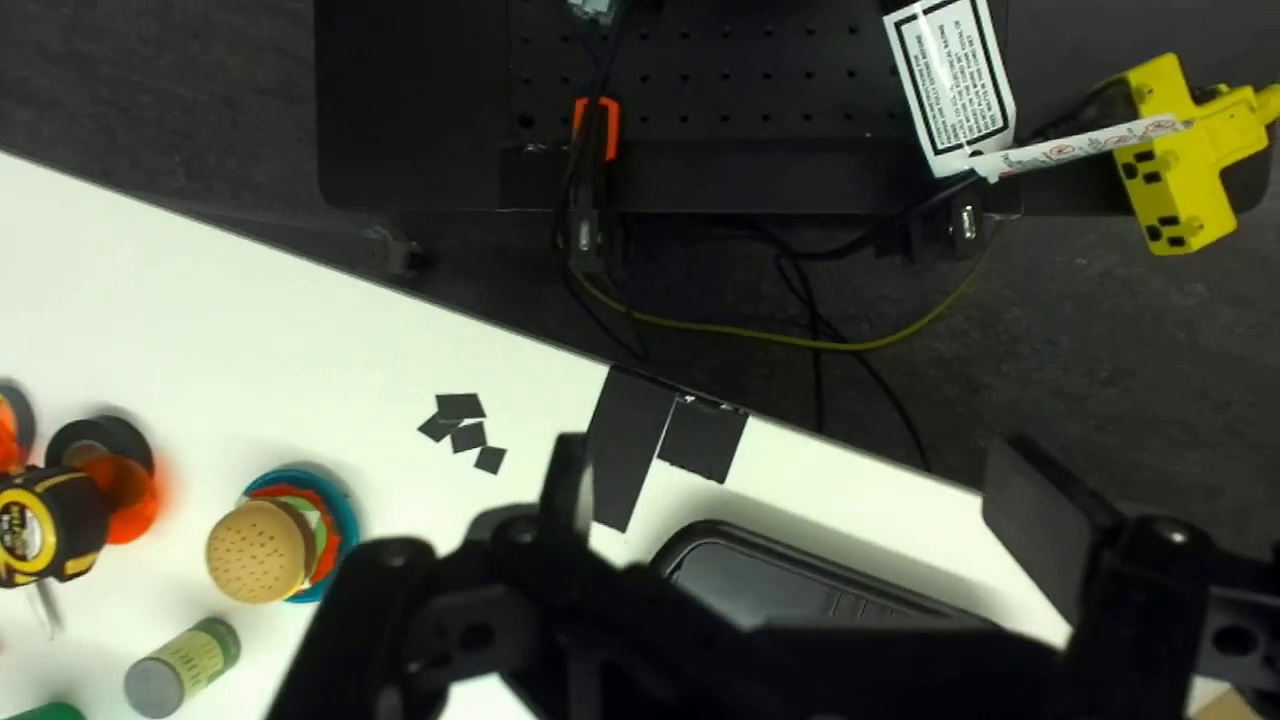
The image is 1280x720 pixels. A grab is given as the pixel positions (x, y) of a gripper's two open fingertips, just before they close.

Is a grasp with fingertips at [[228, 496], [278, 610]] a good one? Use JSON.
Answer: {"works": true}

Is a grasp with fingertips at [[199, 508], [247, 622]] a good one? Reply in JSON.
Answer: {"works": false, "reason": "slips"}

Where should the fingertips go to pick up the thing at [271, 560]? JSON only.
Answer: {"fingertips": [[235, 495], [316, 594]]}

